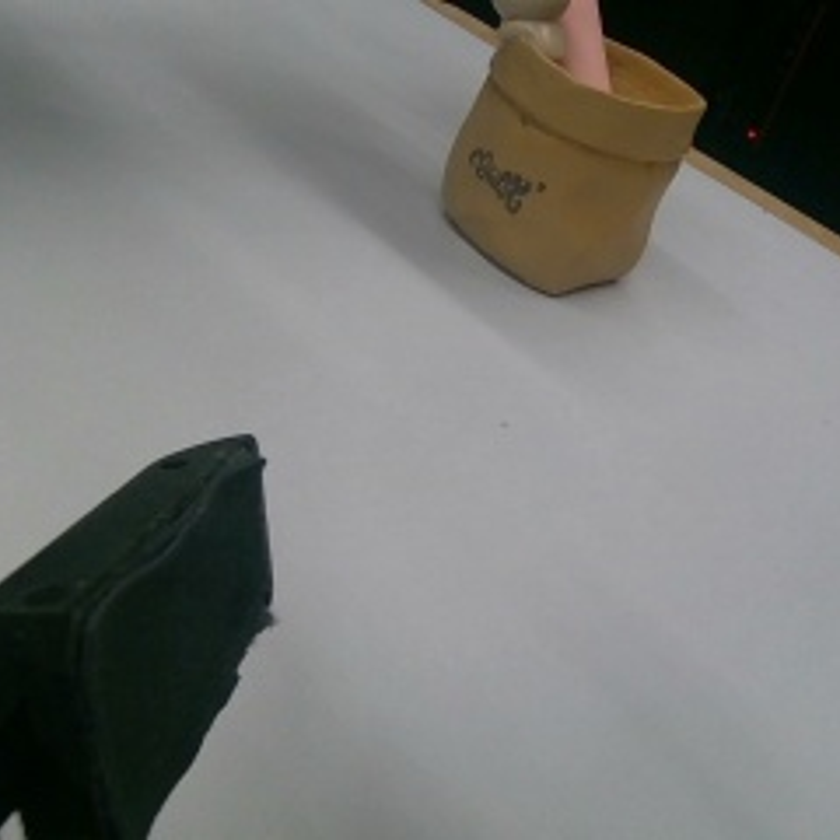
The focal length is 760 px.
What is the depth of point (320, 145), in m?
0.33
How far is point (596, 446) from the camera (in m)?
0.23
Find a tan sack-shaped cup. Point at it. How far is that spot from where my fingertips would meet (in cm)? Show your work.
Where the fingertips would meet: pixel (590, 464), depth ~ 11.2 cm
Tan sack-shaped cup: pixel (565, 155), depth ~ 25.7 cm
Forward = object depth - fingertip depth = 25.7 - 11.2 = 14.5 cm
Right of the fingertips ~ 0.3 cm
Down from the fingertips ~ -9.6 cm
Straight-line distance = sqrt(forward**2 + right**2 + down**2) = sqrt(14.5**2 + 0.3**2 + (-9.6)**2) = 17.4 cm
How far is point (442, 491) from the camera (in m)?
0.20
